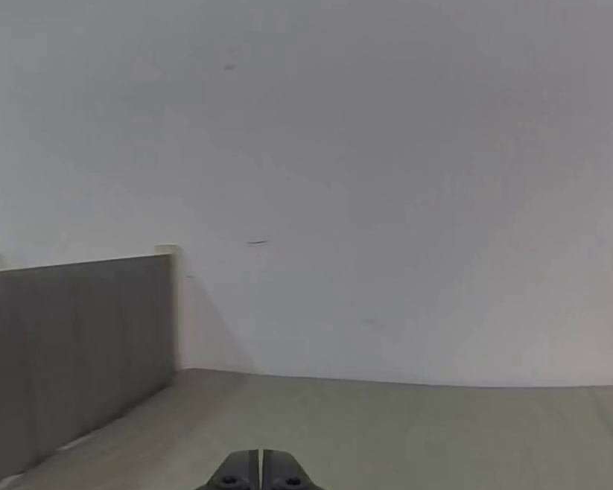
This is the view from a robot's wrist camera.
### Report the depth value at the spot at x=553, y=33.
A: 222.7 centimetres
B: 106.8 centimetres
B

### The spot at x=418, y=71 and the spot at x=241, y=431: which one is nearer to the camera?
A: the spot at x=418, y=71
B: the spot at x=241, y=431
B

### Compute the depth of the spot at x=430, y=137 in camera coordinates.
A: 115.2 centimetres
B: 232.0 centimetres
A

